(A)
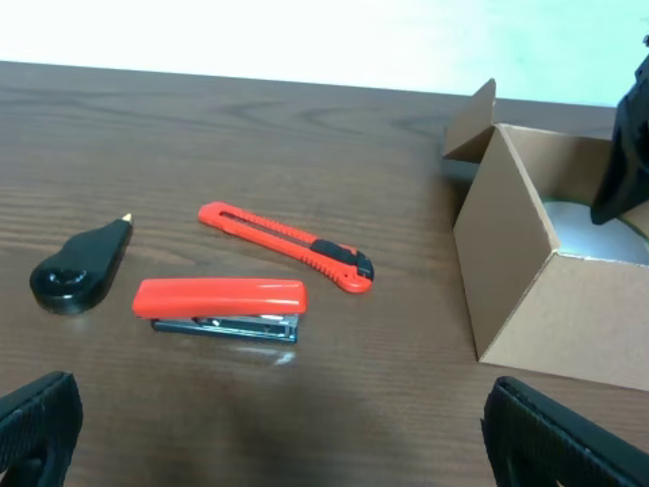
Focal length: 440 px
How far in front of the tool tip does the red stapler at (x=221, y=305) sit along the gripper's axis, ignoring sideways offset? 14.3cm
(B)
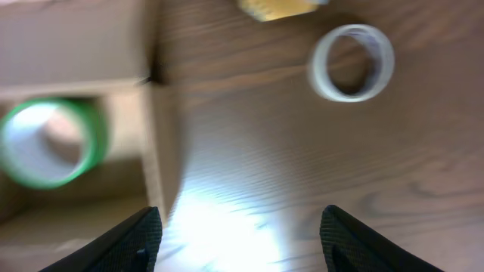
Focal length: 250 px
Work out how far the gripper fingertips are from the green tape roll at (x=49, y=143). 31.0cm
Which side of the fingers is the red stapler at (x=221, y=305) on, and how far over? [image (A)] 3.4cm left
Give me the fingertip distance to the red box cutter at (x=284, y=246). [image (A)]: 23.7cm
